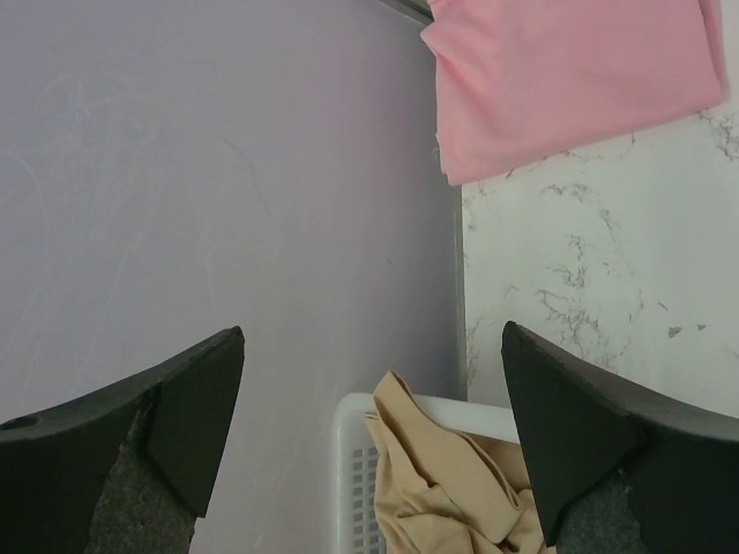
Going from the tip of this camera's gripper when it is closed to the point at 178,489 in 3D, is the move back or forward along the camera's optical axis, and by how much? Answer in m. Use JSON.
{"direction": "back", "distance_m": 0.049}

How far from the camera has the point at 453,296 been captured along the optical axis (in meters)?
0.480

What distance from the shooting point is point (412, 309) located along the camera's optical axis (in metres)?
0.449

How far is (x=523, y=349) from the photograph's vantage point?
12.8 cm

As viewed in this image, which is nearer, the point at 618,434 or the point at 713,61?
the point at 618,434

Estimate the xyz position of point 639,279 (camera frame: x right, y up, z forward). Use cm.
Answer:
(17.2, -0.1, 29.3)

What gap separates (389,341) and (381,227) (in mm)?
108

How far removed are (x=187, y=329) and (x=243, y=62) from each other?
0.219 metres

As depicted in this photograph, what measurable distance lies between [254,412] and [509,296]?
225 mm

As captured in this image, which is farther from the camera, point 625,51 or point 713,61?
point 625,51

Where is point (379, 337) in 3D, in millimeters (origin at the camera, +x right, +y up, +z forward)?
(3, -55, 424)

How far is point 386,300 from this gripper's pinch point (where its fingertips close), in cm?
28.3

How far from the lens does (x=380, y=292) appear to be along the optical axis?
1.409 feet

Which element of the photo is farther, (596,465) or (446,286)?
(446,286)

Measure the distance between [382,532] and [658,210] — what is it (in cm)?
30.5

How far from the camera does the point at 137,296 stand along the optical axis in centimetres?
31.0

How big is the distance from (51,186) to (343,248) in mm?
220

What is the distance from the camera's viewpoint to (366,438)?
0.382 m

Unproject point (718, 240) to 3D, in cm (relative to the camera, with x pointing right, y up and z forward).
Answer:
(19.8, 2.2, 25.9)

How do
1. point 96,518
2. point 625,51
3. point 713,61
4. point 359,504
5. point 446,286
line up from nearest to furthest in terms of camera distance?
point 96,518
point 713,61
point 625,51
point 359,504
point 446,286

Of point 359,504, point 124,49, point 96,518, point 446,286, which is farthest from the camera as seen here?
point 446,286

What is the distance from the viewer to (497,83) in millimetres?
370

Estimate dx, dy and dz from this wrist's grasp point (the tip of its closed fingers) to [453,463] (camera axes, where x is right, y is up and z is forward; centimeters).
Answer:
(5.1, -9.9, 13.7)

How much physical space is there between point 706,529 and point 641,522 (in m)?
0.012

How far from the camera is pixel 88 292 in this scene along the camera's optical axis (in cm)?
29.4

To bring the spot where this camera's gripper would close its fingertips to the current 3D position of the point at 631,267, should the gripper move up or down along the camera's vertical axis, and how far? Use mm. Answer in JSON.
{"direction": "up", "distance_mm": 26}

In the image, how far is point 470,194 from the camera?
0.418 meters
